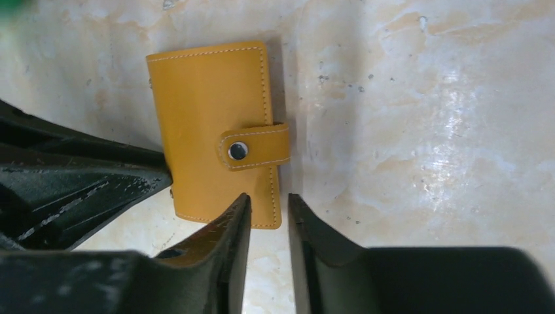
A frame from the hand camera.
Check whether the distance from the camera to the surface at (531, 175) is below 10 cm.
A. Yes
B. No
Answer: B. No
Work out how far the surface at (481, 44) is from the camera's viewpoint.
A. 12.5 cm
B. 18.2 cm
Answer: A. 12.5 cm
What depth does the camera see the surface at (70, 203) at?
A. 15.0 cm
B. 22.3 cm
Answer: A. 15.0 cm
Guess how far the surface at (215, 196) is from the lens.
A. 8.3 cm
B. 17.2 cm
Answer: B. 17.2 cm
